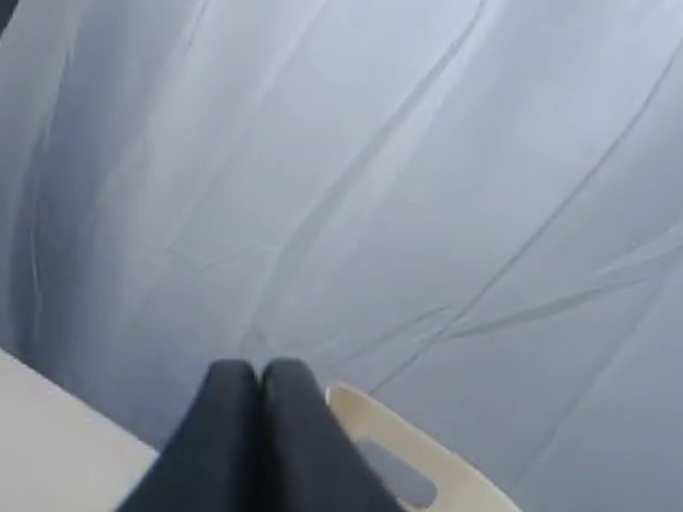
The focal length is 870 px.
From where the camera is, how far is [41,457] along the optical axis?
0.596 m

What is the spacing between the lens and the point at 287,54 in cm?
81.6

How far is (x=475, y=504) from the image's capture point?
67.9 cm

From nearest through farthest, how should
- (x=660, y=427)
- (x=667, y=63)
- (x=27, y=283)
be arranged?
(x=667, y=63) < (x=660, y=427) < (x=27, y=283)

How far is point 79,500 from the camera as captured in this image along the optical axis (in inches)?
22.94

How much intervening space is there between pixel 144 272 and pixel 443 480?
0.362m

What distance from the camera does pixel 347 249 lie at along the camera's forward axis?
844 millimetres

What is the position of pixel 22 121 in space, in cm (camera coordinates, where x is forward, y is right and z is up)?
(90.3, -34.1, 14.3)

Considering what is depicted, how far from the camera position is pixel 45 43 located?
878 millimetres

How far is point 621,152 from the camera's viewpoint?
2.665 ft

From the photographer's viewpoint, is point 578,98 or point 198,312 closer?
point 578,98

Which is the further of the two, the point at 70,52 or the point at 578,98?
the point at 70,52

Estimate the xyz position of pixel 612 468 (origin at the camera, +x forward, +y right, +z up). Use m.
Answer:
(0.874, 0.250, -0.196)

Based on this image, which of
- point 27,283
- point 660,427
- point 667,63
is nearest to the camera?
point 667,63

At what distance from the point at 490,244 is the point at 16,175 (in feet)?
1.639

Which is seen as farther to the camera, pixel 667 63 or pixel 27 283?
pixel 27 283

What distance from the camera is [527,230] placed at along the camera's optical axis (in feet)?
2.719

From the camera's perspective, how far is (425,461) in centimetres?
69.3

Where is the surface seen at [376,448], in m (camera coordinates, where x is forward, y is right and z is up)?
(0.715, 0.026, -0.152)

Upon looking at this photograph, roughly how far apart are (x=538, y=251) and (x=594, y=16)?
0.708 feet

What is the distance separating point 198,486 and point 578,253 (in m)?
0.782

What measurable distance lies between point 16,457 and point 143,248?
0.324 meters

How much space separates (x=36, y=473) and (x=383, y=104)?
442mm
